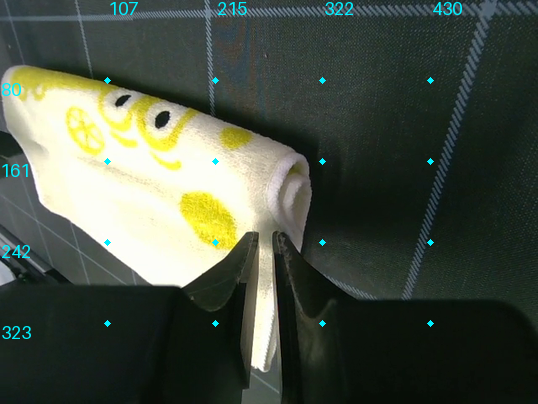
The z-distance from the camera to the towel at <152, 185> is seven inches.
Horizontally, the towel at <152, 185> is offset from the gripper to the left.
